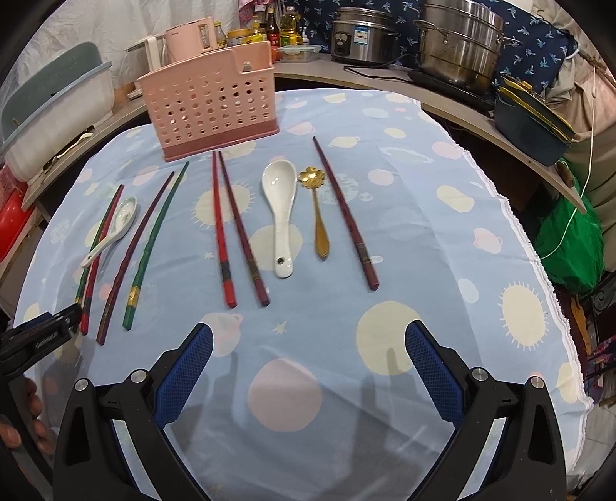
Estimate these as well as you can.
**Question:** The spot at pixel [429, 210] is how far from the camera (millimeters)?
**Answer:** That's 218 millimeters.

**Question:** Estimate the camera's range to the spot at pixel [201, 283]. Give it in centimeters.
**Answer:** Roughly 18.4 centimeters from the viewpoint.

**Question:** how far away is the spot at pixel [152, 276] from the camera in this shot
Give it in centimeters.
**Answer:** I'd estimate 18.7 centimeters.

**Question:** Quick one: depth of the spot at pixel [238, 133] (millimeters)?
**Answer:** It's about 303 millimeters away.

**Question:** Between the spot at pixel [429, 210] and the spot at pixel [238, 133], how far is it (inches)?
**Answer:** It's about 10.8 inches.

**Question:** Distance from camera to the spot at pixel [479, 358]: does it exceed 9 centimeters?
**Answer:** Yes

